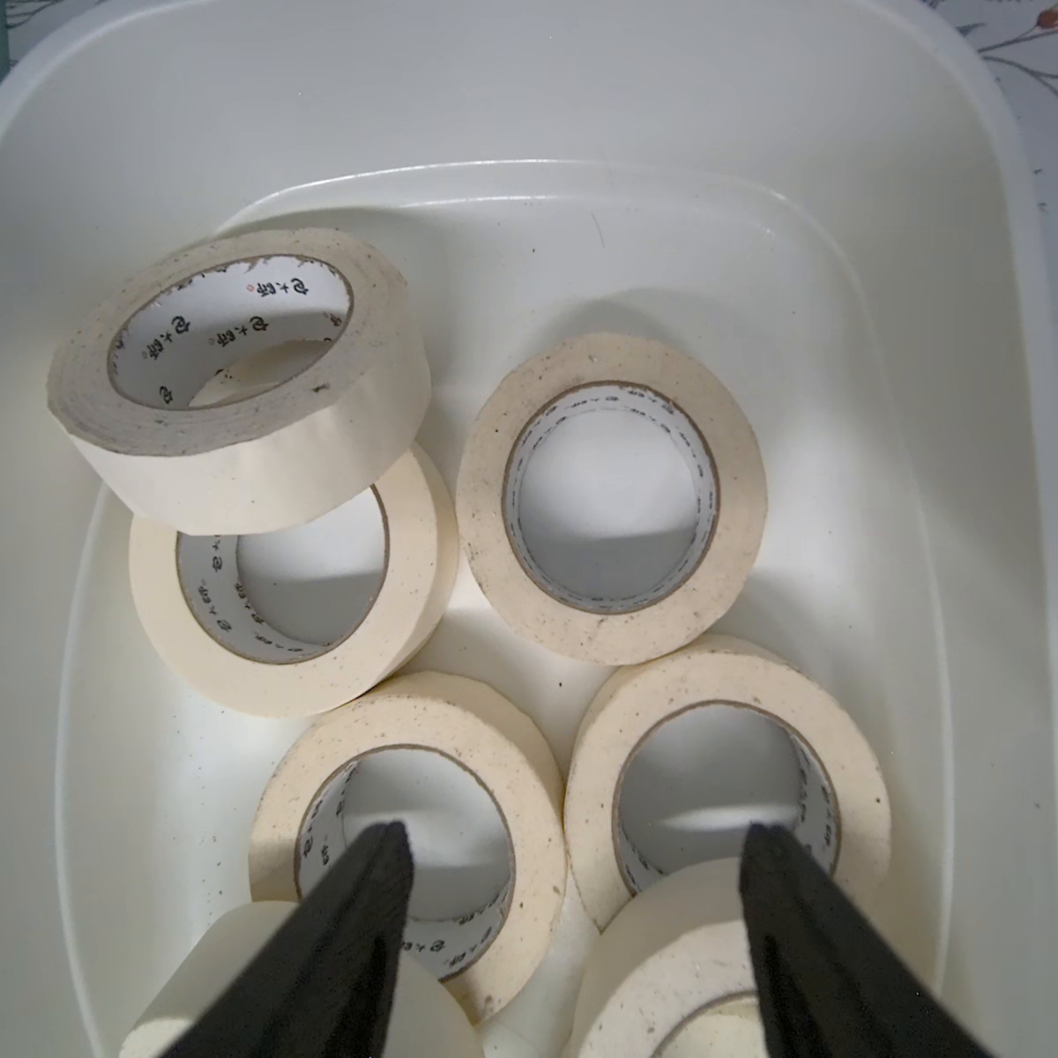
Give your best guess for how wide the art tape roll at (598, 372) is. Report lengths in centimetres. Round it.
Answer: 12 centimetres
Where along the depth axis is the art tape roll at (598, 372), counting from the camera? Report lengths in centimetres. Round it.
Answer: 23 centimetres
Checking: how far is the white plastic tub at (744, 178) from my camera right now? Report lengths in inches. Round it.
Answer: 11 inches
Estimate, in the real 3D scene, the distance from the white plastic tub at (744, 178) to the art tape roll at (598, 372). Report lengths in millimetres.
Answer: 118 millimetres
